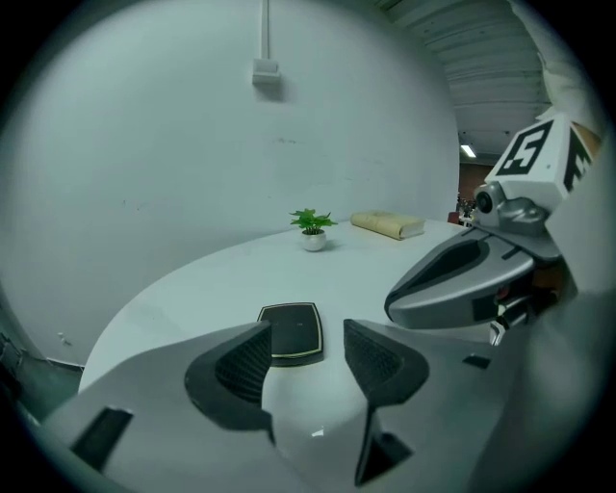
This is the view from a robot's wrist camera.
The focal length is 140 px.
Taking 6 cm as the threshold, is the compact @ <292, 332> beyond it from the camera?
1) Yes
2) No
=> 1) Yes
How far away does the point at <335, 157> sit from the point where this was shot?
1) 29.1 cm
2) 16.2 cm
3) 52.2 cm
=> 3) 52.2 cm
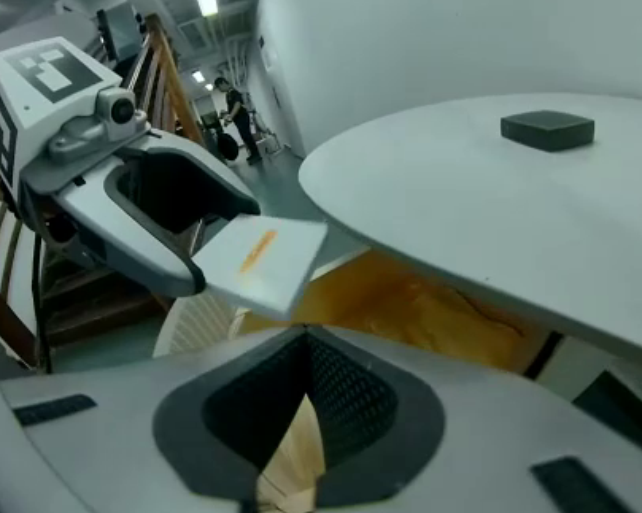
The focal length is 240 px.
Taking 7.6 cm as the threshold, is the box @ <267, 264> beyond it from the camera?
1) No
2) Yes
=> 2) Yes
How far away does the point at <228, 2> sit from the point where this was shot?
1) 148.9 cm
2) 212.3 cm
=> 2) 212.3 cm
